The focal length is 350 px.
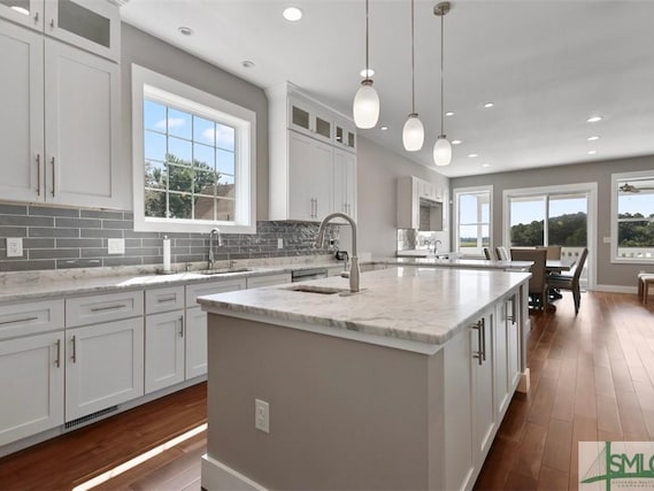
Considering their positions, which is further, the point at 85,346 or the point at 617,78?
the point at 617,78

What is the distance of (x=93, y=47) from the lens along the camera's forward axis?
228 centimetres

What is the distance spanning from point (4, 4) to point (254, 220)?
90.6 inches

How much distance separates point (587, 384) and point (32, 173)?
4.03 meters

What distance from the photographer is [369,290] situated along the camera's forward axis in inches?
73.9

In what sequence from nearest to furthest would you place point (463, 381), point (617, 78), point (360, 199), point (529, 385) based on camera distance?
point (463, 381) → point (529, 385) → point (617, 78) → point (360, 199)

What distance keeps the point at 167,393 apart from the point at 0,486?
1.00m

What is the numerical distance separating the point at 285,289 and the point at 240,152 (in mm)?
2251

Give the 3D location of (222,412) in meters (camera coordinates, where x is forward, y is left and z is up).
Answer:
(1.57, 0.47, -0.74)

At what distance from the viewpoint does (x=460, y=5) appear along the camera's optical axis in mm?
2424

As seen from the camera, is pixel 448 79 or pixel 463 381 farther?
pixel 448 79

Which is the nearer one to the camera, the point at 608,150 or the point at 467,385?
the point at 467,385

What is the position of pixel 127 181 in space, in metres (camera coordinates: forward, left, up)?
(2.67, 1.52, 0.49)

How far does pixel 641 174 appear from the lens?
686 cm

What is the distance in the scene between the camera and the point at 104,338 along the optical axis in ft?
6.95

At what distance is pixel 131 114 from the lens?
2720 mm

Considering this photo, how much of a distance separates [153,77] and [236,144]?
39.6 inches

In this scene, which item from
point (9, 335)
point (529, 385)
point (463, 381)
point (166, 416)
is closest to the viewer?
point (463, 381)

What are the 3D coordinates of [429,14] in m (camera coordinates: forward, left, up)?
(2.53, -0.73, 1.66)

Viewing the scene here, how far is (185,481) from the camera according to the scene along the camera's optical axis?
1.64 m

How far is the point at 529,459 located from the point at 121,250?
292 cm

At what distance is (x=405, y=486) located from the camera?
1.10 metres

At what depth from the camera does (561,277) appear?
5.62m
